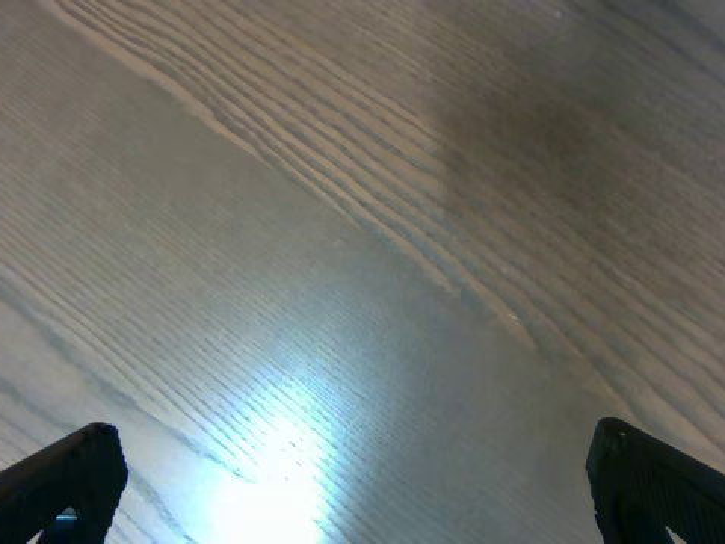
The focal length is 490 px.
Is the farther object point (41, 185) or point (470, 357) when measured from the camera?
point (41, 185)

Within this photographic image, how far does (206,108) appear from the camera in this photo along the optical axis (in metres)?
0.34

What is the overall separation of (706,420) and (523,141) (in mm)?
207

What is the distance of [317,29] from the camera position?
0.33 meters

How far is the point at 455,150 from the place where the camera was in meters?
0.32

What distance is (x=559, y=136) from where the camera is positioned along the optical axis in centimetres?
31.5

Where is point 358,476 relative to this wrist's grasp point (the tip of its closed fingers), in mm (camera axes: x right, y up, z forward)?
(2, -103, 232)

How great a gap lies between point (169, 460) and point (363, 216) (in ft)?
0.71

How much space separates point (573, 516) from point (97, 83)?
0.44 metres

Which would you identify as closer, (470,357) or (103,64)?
(470,357)

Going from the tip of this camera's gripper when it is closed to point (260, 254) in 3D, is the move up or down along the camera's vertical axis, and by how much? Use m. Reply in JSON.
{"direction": "up", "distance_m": 0.046}

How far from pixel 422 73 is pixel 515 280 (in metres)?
0.15

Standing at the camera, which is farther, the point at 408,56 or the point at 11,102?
the point at 11,102

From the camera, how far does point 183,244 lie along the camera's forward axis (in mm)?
337

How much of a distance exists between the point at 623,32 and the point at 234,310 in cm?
30.8

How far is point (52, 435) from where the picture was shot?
34.6cm

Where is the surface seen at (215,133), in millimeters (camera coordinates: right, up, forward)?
(-102, 95, 335)

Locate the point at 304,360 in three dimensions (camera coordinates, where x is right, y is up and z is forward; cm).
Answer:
(-4.0, -6.0, 33.0)

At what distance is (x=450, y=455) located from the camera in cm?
32.1

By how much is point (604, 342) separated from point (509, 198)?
0.355 ft

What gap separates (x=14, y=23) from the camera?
13.73 inches

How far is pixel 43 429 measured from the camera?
347 millimetres

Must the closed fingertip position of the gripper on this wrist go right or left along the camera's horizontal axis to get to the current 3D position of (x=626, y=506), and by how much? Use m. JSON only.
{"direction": "right", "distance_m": 0.050}

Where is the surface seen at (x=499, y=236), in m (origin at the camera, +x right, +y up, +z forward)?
(0.087, 0.023, 0.319)

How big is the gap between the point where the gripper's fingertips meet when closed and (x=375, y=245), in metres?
0.24
